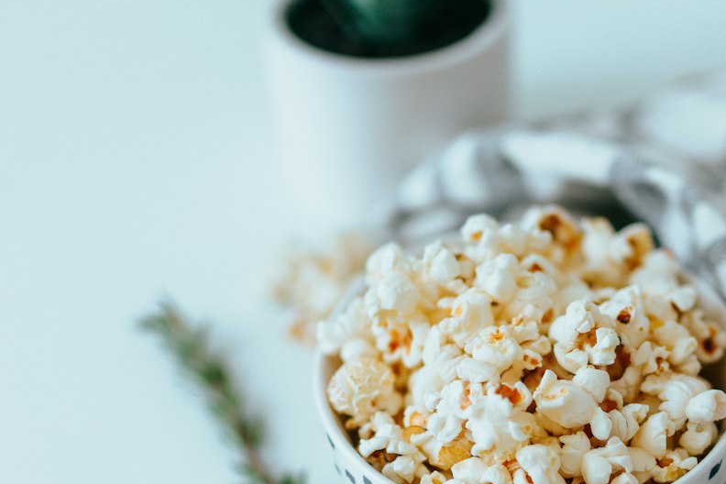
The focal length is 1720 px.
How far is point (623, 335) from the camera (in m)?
0.537
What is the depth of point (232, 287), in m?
0.698
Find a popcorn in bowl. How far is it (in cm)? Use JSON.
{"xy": [528, 368], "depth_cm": 52.7}
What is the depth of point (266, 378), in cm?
65.9
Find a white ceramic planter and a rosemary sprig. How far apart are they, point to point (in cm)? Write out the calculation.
White ceramic planter: pixel (379, 113), depth ≈ 68.6 cm
Rosemary sprig: pixel (247, 440), depth ≈ 62.5 cm
Offset in the image plane ≈ 13.6 cm
Depth offset = 68.6 - 62.5 = 6.1 cm
Total distance = √(offset in the image plane² + depth offset²) = √(13.6² + 6.1²) = 14.9 cm
